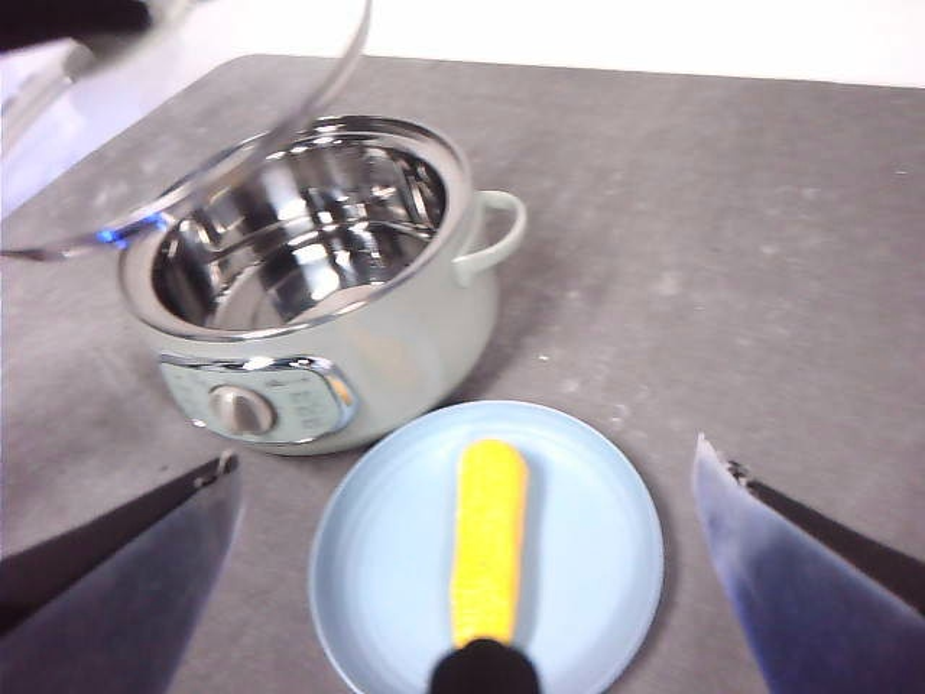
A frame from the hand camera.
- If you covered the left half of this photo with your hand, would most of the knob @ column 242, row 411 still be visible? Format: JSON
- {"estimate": "no"}
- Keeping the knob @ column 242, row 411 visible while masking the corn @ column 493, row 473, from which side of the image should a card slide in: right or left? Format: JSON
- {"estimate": "right"}
